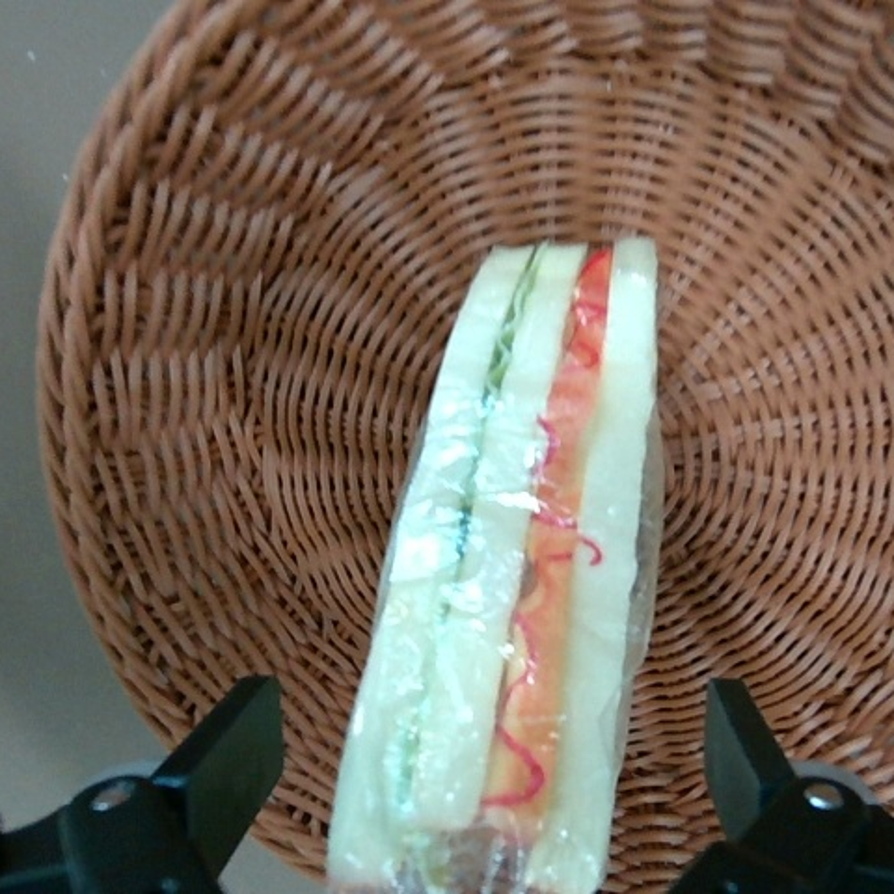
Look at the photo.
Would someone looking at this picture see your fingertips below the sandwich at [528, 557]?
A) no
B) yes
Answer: B) yes
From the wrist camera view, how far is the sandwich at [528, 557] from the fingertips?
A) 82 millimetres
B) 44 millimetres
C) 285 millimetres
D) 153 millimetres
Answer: B) 44 millimetres
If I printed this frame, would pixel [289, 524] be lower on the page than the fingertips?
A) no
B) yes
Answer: A) no
